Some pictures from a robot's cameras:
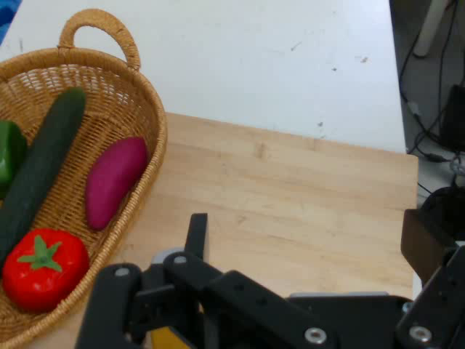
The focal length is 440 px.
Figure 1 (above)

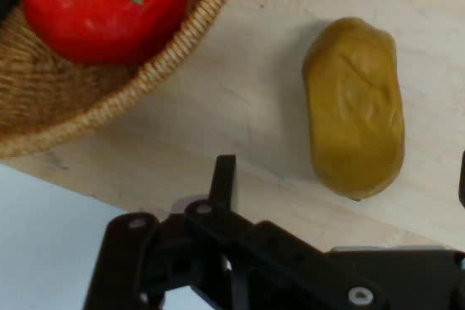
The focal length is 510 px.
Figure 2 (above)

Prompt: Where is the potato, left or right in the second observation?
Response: Right.

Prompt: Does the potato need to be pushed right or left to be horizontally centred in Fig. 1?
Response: Right.

